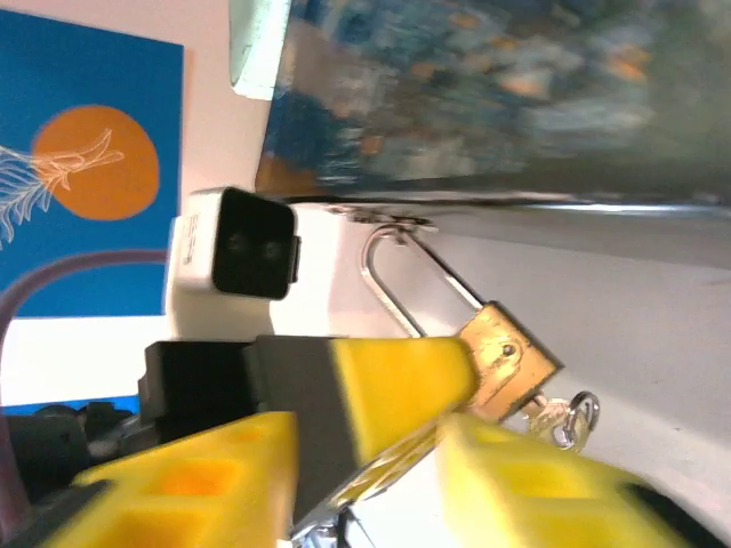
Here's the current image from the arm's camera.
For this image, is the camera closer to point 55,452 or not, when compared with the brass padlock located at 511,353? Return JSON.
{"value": false}
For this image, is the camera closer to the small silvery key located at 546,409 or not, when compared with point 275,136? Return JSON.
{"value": true}
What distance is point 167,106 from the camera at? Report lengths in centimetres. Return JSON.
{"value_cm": 67.7}
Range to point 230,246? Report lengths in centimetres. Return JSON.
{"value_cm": 17.5}
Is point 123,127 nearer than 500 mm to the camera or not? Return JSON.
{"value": false}
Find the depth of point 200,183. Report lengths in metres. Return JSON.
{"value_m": 0.707}
